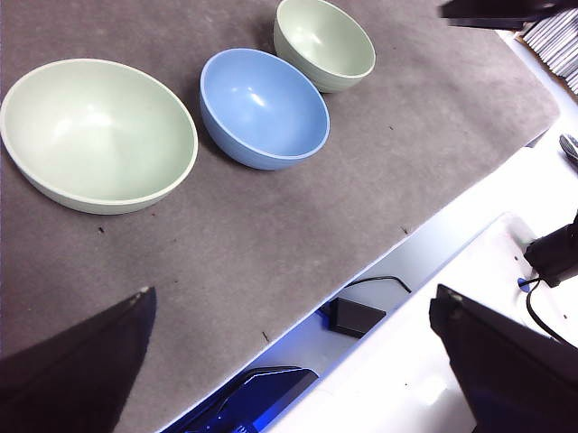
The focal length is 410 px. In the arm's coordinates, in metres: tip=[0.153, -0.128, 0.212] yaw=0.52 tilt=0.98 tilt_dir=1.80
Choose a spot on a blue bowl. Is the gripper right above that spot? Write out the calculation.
Blue bowl: pixel (264, 108)
Where the gripper would land: (181, 397)
Gap right in the picture ≈ 0.047 m
Gap up in the picture ≈ 0.305 m
Picture right, in the arm's axes = (cos(yaw), sin(yaw)) = (cos(0.52), sin(0.52)) = (0.868, 0.497)
Picture up, in the arm's axes = (-sin(yaw), cos(yaw)) = (-0.497, 0.868)
Move = gap right × picture right + gap up × picture up = 0.047 × (0.868, 0.497) + 0.305 × (-0.497, 0.868) = (-0.111, 0.288) m
Target = tip + move = (0.153, -0.128) + (-0.111, 0.288) = (0.042, 0.160) m
Length of the move = √((-0.111)² + 0.288²) = 0.309 m
Lined up (within 0.02 m)? 0.309 ≥ 0.02, so no
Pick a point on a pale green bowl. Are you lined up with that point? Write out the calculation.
Pale green bowl: pixel (97, 134)
Where the gripper would land: (181, 397)
Gap right in the picture ≈ -0.104 m
Gap up in the picture ≈ 0.206 m
Picture right, in the arm's axes = (cos(yaw), sin(yaw)) = (cos(0.52), sin(0.52)) = (0.868, 0.497)
Picture up, in the arm's axes = (-sin(yaw), cos(yaw)) = (-0.497, 0.868)
Move = gap right × picture right + gap up × picture up = -0.104 × (0.868, 0.497) + 0.206 × (-0.497, 0.868) = (-0.193, 0.127) m
Target = tip + move = (0.153, -0.128) + (-0.193, 0.127) = (-0.040, -0.001) m
Length of the move = √((-0.193)² + 0.127²) = 0.231 m
Lined up (within 0.02 m)? 0.231 ≥ 0.02, so no
